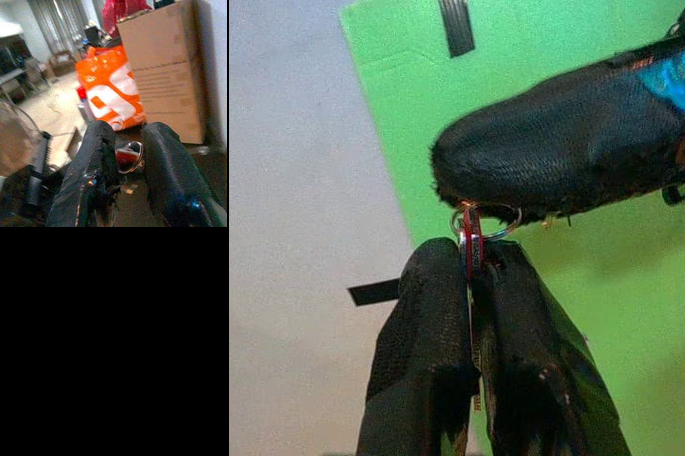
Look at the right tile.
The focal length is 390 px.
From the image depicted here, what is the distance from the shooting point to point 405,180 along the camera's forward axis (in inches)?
11.25

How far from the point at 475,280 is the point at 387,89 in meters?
0.224

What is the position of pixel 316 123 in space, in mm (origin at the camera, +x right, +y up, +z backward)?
(-104, 77, -283)

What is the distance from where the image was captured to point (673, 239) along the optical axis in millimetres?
272

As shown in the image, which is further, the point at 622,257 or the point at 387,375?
the point at 622,257

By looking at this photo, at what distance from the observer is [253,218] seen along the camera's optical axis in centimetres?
30.8

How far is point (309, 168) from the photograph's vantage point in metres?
0.293

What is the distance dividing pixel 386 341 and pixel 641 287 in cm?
26.2

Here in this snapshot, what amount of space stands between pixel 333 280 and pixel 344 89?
15.0cm

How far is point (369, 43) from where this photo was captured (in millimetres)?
264

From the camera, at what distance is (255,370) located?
0.345m

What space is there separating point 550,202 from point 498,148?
1.6 cm

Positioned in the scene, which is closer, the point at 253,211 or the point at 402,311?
the point at 402,311

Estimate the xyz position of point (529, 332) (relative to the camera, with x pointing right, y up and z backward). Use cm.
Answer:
(1.2, -1.7, -6.4)

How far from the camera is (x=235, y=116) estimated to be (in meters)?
0.287

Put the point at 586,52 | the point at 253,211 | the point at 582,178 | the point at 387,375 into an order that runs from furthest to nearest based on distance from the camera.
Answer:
the point at 253,211
the point at 586,52
the point at 582,178
the point at 387,375

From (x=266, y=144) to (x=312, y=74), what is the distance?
2.54 inches

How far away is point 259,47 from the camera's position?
10.72 inches

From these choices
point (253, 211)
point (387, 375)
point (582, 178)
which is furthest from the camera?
point (253, 211)

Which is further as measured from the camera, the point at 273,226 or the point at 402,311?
the point at 273,226

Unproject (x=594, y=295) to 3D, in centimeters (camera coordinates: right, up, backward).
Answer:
(10.0, -4.9, -28.8)

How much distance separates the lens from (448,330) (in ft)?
0.208

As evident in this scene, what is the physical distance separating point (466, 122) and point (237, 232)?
29.5 centimetres
